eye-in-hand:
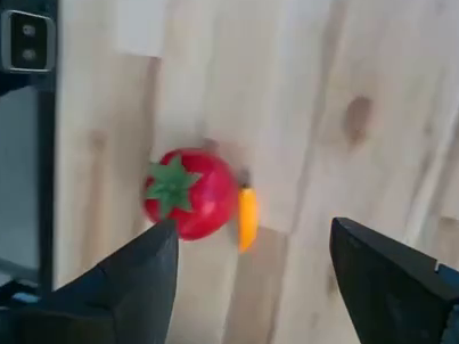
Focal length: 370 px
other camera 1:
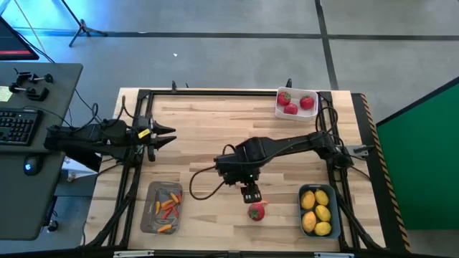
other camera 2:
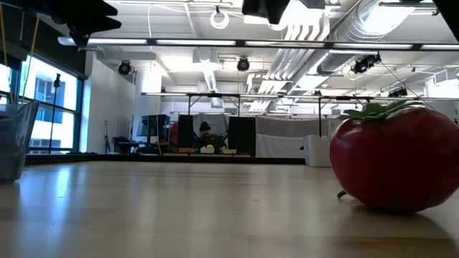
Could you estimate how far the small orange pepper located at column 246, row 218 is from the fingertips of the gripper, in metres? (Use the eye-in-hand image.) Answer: 0.187 m.
